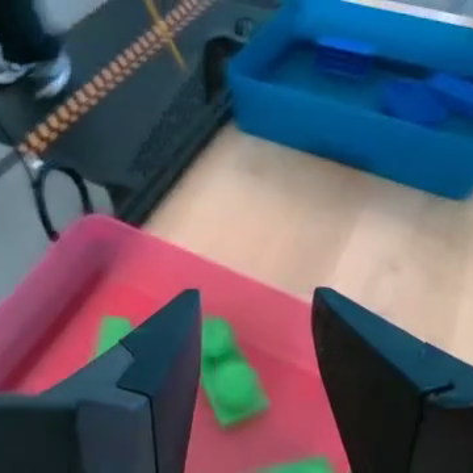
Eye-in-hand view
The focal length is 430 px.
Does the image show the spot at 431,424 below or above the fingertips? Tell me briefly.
In the image, the spot at 431,424 is below the fingertips.
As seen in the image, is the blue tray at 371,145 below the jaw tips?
No.
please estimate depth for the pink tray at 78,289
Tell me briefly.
About 31.6 cm from the camera.
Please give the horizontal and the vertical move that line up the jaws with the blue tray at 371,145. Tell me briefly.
Roughly 11.9 cm to the right and 0.9 cm up.
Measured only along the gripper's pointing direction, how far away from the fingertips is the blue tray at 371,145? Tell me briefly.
27.1 cm from the fingertips.
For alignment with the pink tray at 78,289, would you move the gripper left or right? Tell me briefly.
My answer: left.
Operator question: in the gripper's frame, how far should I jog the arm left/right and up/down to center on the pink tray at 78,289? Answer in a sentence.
Move the gripper 11.4 cm to the left and 8.7 cm down.
